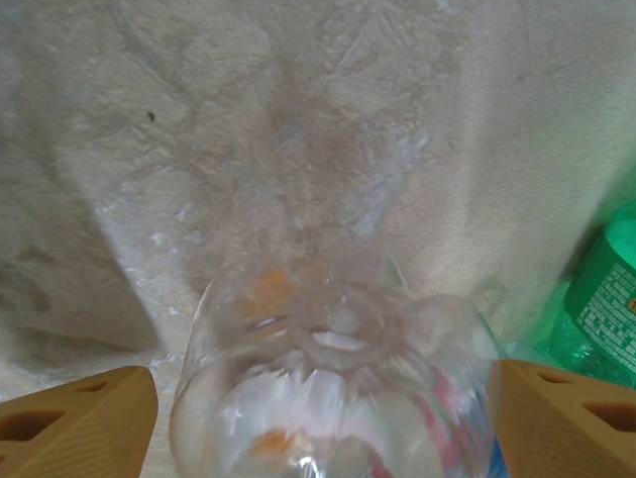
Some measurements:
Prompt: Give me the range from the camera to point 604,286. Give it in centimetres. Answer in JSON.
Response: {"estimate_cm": 14.0}

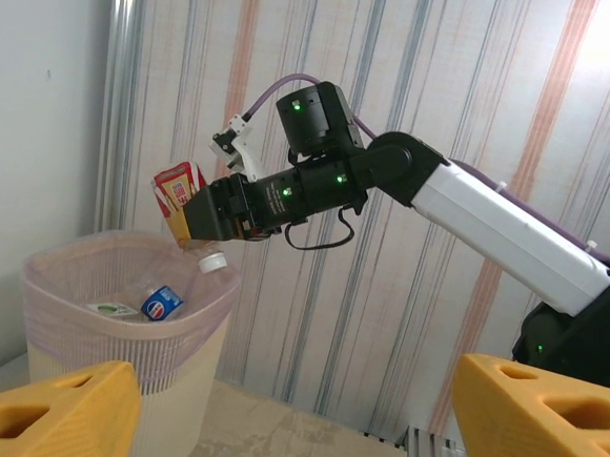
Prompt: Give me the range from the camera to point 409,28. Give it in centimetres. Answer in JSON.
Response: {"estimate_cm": 68.0}

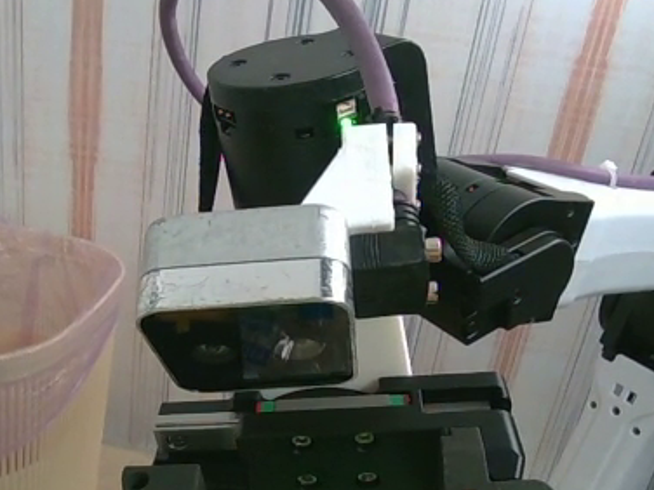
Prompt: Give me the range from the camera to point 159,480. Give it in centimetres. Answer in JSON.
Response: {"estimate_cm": 16.1}

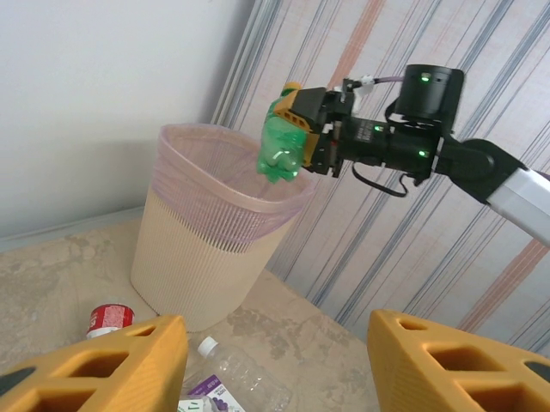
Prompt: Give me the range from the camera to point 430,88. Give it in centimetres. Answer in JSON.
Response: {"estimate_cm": 38.0}

